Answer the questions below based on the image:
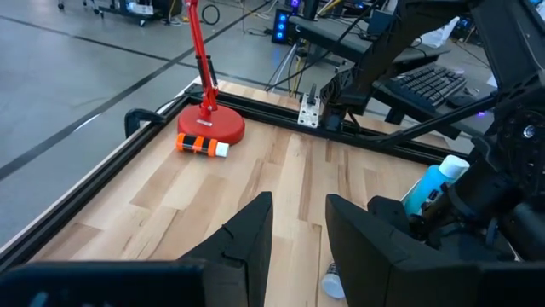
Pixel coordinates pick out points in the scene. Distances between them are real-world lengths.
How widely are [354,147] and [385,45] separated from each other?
270 mm

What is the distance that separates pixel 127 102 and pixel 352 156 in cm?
203.8

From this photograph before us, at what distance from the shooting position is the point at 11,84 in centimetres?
201.8

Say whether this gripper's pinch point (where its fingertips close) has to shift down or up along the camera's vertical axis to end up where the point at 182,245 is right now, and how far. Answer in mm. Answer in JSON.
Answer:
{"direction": "down", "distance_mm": 106}

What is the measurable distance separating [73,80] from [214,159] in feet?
7.754

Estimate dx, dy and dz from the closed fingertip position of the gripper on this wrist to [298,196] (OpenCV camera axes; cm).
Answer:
(3.3, 5.6, 40.0)

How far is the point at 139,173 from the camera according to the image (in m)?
0.477

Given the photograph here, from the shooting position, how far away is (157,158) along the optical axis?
1.691 ft

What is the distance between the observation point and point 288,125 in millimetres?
683

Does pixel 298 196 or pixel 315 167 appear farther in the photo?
pixel 315 167

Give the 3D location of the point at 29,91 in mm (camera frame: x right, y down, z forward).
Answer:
(-1799, -471, 1997)

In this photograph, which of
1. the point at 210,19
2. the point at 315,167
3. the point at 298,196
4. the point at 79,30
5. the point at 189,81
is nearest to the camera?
the point at 298,196

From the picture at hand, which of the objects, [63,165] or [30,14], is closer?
[63,165]

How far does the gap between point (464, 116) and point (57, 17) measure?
420.7 cm

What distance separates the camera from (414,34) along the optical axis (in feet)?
1.377

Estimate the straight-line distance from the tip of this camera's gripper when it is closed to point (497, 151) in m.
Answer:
0.275

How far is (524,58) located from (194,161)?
1.605ft

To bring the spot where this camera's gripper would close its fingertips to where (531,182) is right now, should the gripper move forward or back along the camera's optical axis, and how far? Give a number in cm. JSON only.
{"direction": "forward", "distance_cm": 13.2}

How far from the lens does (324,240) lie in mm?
443

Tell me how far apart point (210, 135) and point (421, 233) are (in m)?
0.409

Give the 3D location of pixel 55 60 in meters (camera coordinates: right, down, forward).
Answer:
(-1.946, -0.843, 2.420)

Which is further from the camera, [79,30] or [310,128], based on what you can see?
[79,30]

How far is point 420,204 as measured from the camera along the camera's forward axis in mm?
428

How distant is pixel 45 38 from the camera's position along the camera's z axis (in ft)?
8.864

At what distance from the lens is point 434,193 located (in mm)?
405

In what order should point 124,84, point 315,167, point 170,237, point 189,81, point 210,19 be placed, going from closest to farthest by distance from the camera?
point 170,237 → point 315,167 → point 124,84 → point 189,81 → point 210,19

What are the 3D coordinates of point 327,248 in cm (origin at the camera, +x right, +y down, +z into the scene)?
(8.2, 14.4, 43.0)
